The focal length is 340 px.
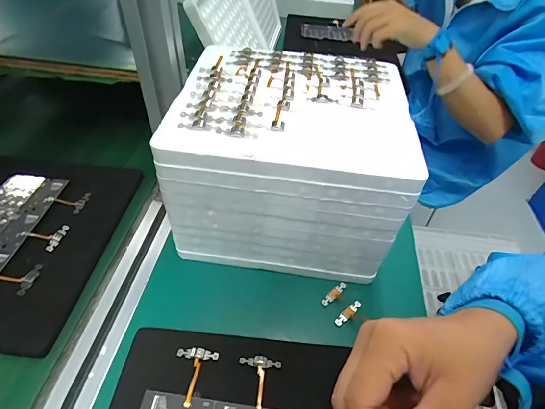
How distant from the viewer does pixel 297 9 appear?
0.82 metres

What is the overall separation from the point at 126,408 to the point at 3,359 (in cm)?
13.9

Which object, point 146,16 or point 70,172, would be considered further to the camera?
point 70,172

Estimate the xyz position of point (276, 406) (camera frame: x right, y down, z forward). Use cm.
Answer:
(0.3, 15.9, 27.2)

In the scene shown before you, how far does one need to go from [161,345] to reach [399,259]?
26.2 centimetres

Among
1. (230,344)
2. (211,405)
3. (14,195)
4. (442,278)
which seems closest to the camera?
(211,405)

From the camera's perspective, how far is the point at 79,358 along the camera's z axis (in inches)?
12.42

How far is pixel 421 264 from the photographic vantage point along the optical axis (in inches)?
30.23

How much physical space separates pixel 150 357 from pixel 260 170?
185mm

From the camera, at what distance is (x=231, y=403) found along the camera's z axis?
271 mm

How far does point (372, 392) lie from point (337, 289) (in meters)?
0.18

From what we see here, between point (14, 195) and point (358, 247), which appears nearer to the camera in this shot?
point (358, 247)

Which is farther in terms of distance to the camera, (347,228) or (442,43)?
(442,43)

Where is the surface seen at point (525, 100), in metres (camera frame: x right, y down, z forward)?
(0.417, -0.172, 0.569)

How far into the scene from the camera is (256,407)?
0.27m

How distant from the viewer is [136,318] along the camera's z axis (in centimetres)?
34.3

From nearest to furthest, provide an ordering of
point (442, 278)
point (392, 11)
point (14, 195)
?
point (14, 195), point (392, 11), point (442, 278)

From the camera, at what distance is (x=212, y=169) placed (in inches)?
11.00

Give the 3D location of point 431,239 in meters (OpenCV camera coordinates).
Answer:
(0.375, 0.083, 0.812)

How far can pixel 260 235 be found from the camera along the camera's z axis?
13.39 inches

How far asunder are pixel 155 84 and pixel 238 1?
1.096 feet

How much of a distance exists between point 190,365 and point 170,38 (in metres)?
0.31

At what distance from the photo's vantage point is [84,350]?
32.0cm
